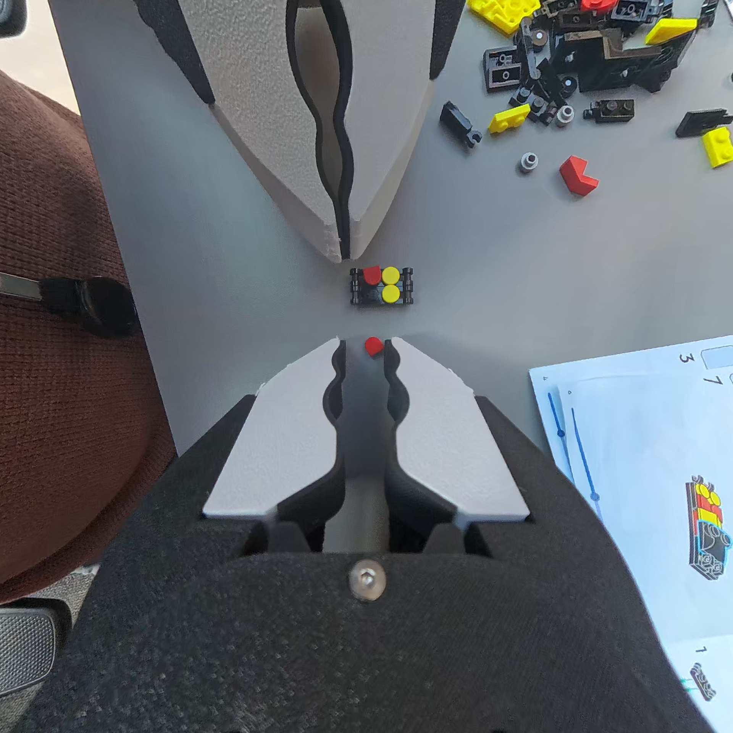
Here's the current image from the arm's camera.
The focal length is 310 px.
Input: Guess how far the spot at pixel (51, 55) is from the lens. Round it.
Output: Approx. 0.92 m
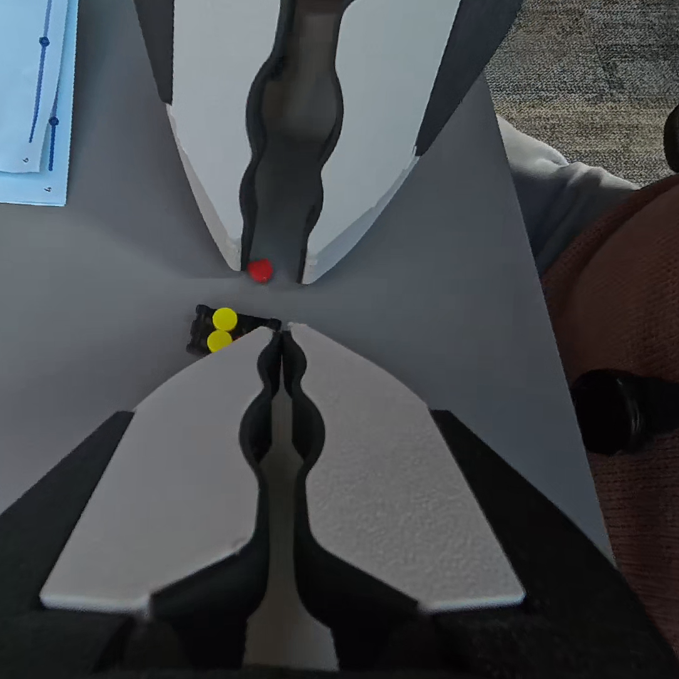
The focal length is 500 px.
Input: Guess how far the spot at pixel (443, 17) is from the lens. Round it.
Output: Approx. 0.13 m
